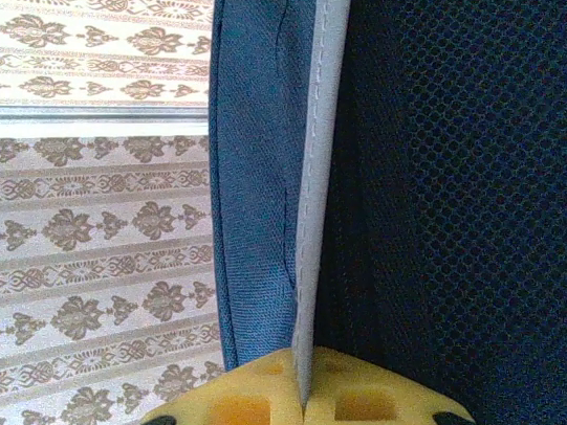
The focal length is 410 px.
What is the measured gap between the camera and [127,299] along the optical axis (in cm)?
68.9

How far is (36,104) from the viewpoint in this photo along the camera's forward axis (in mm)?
650

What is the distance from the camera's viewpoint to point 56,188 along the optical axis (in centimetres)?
67.2

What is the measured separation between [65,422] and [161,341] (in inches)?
6.86

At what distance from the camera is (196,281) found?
74.1cm

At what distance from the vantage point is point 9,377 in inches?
23.84

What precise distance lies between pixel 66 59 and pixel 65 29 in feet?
0.227

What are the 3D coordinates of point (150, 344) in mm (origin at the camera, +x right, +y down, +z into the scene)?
(-222, 222, 690)

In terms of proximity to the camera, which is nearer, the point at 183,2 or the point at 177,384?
the point at 183,2

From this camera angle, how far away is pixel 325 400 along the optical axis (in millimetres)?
67

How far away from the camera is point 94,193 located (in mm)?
696

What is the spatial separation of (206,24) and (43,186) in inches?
14.94

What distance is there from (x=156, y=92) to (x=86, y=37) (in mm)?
182

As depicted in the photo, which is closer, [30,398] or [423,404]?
[423,404]

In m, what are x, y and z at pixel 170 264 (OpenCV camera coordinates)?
(-0.199, 0.091, 0.727)

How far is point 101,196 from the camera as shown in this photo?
0.699m

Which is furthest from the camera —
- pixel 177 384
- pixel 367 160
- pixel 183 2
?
pixel 177 384

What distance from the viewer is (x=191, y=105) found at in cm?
75.1

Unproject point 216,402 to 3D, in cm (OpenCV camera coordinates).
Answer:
(-1.1, 3.2, 7.0)

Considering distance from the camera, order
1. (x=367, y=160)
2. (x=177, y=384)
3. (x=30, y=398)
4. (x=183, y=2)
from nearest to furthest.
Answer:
(x=367, y=160)
(x=183, y=2)
(x=30, y=398)
(x=177, y=384)

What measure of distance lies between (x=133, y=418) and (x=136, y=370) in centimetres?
7.4

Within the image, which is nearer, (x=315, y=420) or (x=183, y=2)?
(x=315, y=420)
